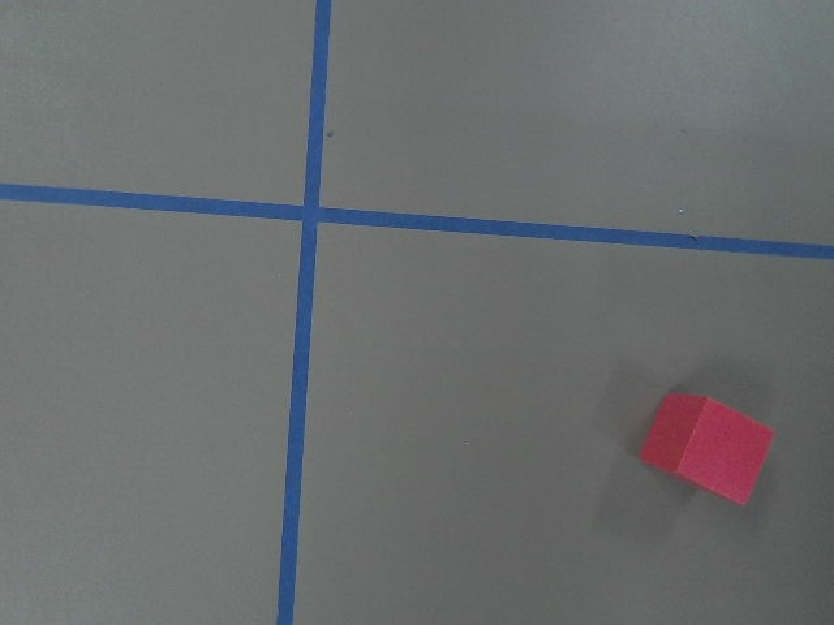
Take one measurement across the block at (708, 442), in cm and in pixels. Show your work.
Physical size ≈ 5.2 cm
Edges: (691, 482), (725, 405)
Apparent size = √((725 - 691)² + (482 - 405)²) = 84 px
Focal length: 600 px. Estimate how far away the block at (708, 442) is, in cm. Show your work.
Distance from the camera = focal length × physical size / apparent size = 600 × 5.2 / 84 = 37.1 cm
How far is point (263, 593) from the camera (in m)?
0.387
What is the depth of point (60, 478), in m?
0.379
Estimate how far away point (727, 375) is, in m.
0.427
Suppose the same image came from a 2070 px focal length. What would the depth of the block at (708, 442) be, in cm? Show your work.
Distance from the camera = focal length × physical size / apparent size = 2070 × 5.2 / 84 = 128.1 cm
